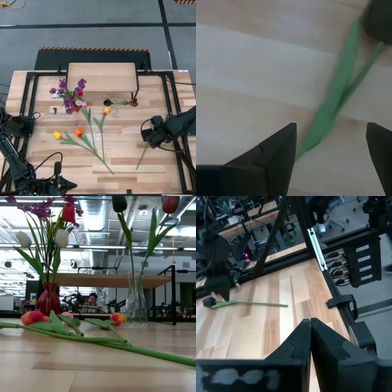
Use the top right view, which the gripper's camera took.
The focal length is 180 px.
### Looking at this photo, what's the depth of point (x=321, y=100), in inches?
about 5.2 in

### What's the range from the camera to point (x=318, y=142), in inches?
about 5.3 in

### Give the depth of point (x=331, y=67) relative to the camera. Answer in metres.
about 0.128 m

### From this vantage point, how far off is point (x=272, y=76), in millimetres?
about 136 mm

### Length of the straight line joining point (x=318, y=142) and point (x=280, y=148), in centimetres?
about 6.9 cm

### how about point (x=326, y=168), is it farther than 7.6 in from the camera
no

